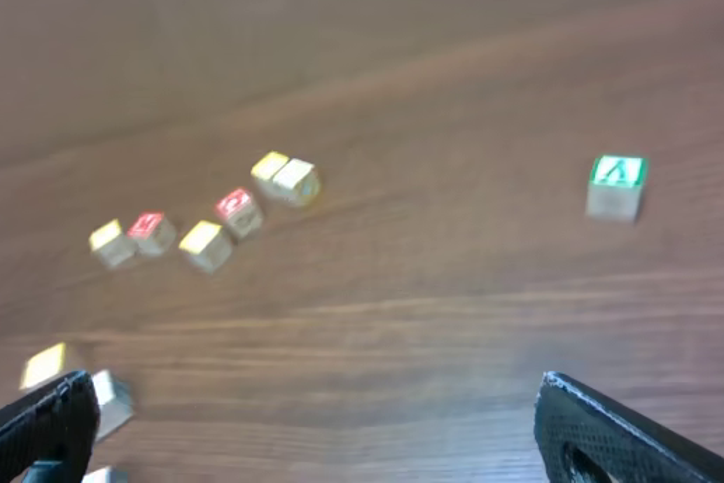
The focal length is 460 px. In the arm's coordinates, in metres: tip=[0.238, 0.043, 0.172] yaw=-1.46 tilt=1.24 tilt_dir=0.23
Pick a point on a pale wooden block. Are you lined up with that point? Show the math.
Pale wooden block: at (238, 210)
Going straight down, the gripper lands: below the picture
Gap right in the picture ≈ -0.130 m
Gap up in the picture ≈ 0.267 m
Picture right, in the arm's axes = (cos(yaw), sin(yaw)) = (cos(-1.46), sin(-1.46)) = (0.111, -0.994)
Picture up, in the arm's axes = (-sin(yaw), cos(yaw)) = (0.994, 0.111)
Move = gap right * picture right + gap up * picture up = -0.130 * (0.111, -0.994) + 0.267 * (0.994, 0.111) = (0.251, 0.159) m
Goal = tip + move = (0.238, 0.043) + (0.251, 0.159) = (0.489, 0.202) m
Length of the move = sqrt(0.251^2 + 0.159^2) = 0.297 m
Lined up (within 0.02 m)? 0.297 >= 0.02, so no
